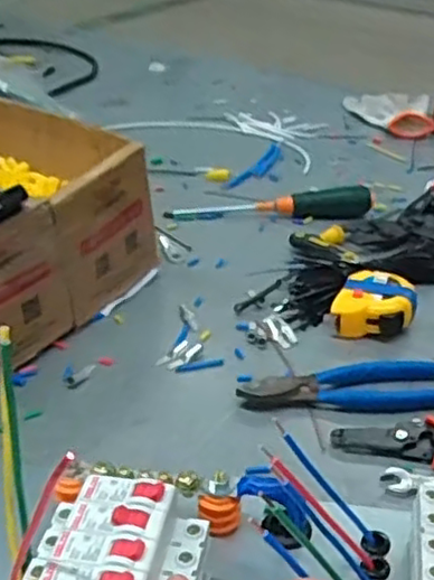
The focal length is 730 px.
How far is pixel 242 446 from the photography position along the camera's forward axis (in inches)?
20.18

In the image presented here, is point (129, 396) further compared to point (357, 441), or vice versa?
point (129, 396)

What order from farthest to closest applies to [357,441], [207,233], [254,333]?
1. [207,233]
2. [254,333]
3. [357,441]

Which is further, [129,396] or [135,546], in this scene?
[129,396]

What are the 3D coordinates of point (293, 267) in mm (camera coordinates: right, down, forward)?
(74, -21, 708)

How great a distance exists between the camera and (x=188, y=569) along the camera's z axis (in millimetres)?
337

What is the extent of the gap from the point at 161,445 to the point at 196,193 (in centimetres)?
45.5

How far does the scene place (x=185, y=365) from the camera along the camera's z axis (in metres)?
0.590

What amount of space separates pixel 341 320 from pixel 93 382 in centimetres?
21.2

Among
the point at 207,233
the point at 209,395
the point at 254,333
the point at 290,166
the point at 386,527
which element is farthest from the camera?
the point at 290,166

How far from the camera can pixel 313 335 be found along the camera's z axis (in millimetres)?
630

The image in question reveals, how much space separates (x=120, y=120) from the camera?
1.183m

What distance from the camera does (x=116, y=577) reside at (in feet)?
0.989

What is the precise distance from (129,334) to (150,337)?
18 mm

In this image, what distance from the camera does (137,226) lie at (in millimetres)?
682

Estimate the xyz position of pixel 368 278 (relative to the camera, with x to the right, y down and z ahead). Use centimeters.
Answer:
(13.5, -1.1, 64.5)

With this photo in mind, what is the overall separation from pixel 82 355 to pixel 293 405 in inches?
6.98

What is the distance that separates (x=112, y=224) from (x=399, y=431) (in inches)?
12.02

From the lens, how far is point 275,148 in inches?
41.41

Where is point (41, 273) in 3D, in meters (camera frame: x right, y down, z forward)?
(-0.130, -0.009, 0.584)

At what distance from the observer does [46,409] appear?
21.46 inches

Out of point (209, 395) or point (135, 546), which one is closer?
point (135, 546)

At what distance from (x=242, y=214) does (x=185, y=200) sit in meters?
0.080
